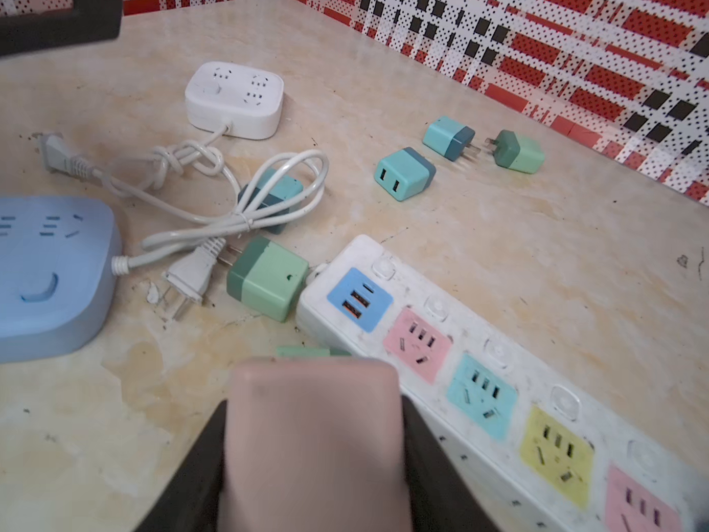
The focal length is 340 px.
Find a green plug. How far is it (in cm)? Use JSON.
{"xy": [517, 154], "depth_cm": 39.5}
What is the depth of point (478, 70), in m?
0.592
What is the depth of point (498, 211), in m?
0.356
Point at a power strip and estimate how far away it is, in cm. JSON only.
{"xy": [585, 478], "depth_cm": 17.4}
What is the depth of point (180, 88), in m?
0.408
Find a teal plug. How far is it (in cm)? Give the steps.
Position in the image: (405, 171)
Edges: (387, 156), (422, 191)
Size in the image = √((422 − 387)² + (191 − 156)²) = 49 px
True size ≈ 4.7 cm
Depth = focal length × true size ÷ size in the image = 340 × 4.7 ÷ 49 = 32.6 cm
